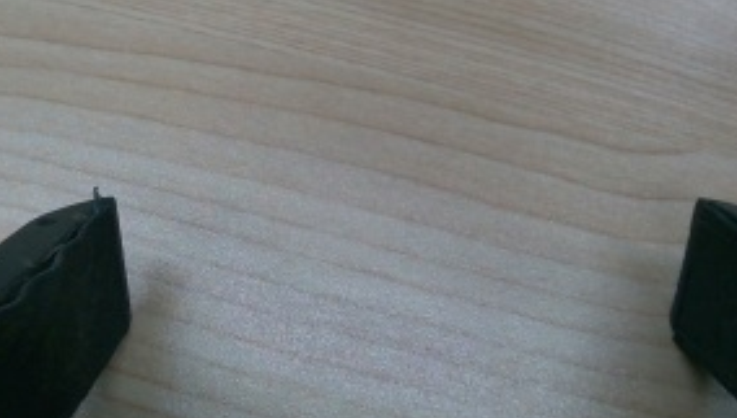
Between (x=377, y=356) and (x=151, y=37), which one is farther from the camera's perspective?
(x=151, y=37)

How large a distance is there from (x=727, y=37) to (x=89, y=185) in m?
0.141

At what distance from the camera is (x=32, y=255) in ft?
0.215

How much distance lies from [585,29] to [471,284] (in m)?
0.066

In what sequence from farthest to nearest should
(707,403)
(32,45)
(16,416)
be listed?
(32,45)
(707,403)
(16,416)

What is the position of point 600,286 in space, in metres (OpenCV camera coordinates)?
(0.042, 0.014, 0.104)

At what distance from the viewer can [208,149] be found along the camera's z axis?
0.111 m

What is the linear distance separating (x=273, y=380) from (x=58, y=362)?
36mm

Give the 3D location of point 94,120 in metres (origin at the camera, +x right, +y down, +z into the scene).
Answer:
(-0.056, -0.018, 0.113)

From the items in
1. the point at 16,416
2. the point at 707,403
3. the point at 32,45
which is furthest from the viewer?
the point at 32,45

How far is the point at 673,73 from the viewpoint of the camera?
0.123m

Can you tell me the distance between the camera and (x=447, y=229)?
107mm

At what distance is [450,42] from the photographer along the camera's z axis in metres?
0.124

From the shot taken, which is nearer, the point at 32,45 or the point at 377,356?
the point at 377,356

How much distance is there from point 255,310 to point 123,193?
0.115ft

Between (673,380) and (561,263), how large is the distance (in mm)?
26

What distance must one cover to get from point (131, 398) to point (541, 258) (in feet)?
0.246

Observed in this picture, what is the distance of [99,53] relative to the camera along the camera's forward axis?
120mm

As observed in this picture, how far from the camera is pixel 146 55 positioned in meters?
0.120

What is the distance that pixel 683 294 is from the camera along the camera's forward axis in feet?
0.311

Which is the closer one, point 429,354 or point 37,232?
point 37,232

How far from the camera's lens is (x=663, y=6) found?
130mm

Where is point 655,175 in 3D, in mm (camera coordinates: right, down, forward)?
(56, -7, 113)
